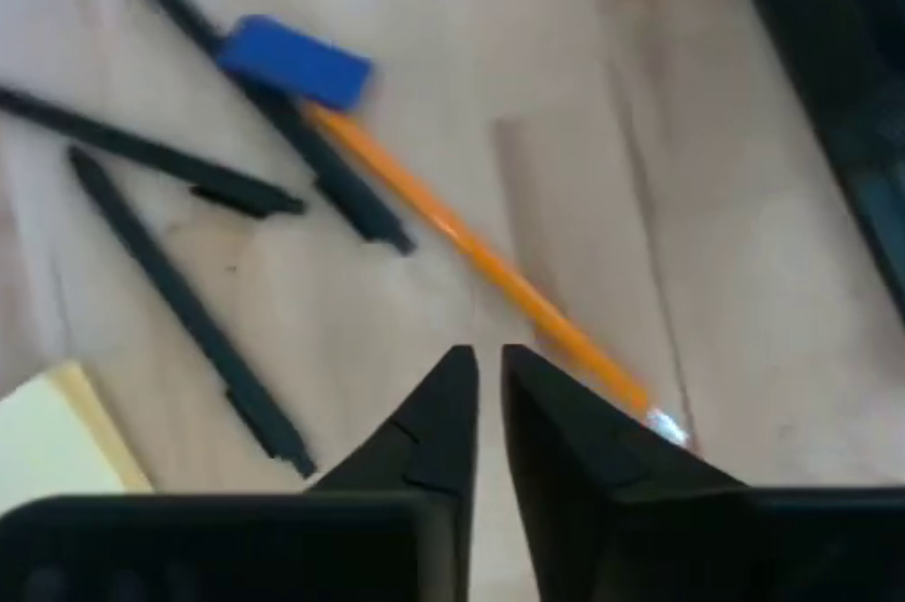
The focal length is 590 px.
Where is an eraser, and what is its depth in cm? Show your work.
Location: (273, 54)
Edge pixels: (227, 36), (364, 85)
Size in the image = sqrt((364 - 227)^2 + (85 - 36)^2) = 145 px
Actual size: about 4.9 cm
Distance from the camera = focal length * actual size / size in the image = 590 * 4.9 / 145 = 19.9 cm
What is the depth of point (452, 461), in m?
0.064
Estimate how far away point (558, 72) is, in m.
0.199
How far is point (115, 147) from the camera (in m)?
0.207
